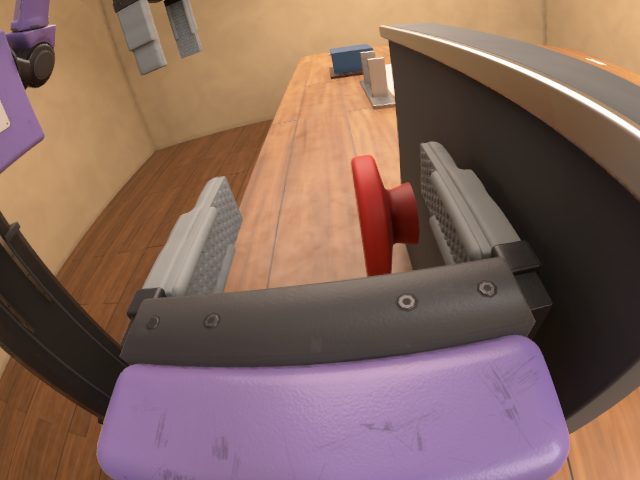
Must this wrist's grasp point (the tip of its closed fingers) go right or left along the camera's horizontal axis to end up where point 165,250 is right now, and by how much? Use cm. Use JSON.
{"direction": "left", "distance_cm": 6.1}

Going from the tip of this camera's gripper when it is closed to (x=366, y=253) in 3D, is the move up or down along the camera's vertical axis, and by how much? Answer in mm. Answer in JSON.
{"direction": "down", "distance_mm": 36}

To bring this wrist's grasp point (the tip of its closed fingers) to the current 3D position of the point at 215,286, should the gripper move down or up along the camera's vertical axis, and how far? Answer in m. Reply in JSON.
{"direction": "down", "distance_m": 0.047}

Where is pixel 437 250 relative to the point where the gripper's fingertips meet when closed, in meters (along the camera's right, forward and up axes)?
(0.086, 0.073, -0.036)

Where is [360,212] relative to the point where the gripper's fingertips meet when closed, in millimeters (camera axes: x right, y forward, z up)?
(19, 12, -14)

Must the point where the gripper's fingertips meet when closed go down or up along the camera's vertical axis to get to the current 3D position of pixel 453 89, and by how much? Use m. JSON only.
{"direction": "up", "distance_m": 0.045}

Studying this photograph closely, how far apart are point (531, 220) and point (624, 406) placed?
0.29m

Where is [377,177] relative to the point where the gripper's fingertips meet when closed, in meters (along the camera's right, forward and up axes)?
(0.029, 0.015, 0.006)

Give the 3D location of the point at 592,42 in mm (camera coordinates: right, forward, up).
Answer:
(2500, 1664, 1812)

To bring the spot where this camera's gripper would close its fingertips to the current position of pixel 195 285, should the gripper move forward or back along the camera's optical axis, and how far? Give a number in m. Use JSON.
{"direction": "back", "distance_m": 0.044}

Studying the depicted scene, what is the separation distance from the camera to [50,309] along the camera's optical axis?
1.734ft

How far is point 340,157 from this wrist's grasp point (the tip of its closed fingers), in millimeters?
480

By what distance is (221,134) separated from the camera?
10.377 ft

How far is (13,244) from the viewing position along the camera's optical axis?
0.45 metres

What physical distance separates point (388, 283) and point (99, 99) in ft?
11.38

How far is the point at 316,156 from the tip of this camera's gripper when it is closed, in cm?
50.3

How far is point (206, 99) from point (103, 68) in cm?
123.2

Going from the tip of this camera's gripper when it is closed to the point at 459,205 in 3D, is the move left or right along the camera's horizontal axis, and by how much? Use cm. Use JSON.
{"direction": "right", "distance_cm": 4.4}

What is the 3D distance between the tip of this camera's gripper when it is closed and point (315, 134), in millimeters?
623

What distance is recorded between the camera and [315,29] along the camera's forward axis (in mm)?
2552
